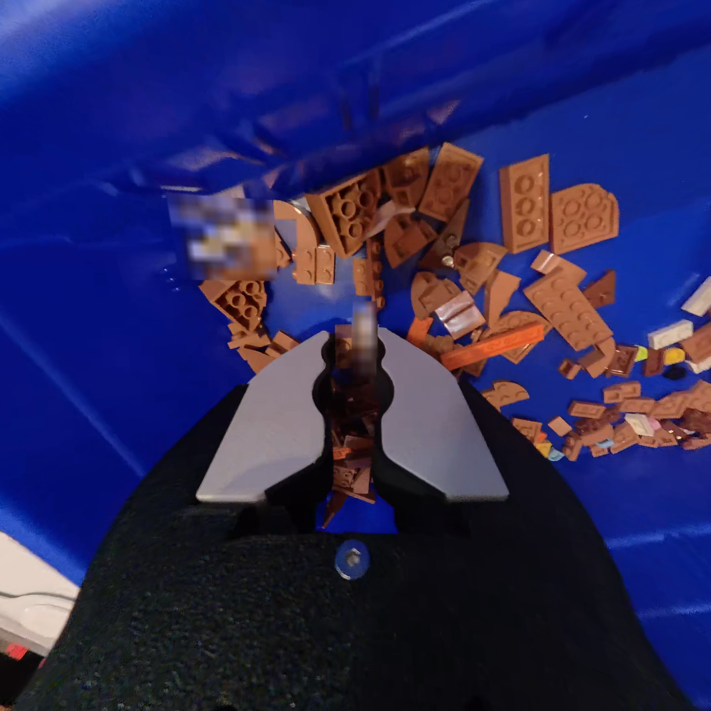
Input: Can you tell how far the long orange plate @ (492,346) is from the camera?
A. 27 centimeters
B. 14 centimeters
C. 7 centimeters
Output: B. 14 centimeters
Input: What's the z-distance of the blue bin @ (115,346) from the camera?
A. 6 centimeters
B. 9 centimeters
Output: B. 9 centimeters
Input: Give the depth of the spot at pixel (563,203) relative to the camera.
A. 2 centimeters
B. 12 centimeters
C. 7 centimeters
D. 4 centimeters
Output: B. 12 centimeters
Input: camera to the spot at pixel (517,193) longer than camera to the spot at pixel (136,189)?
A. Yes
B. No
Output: A. Yes
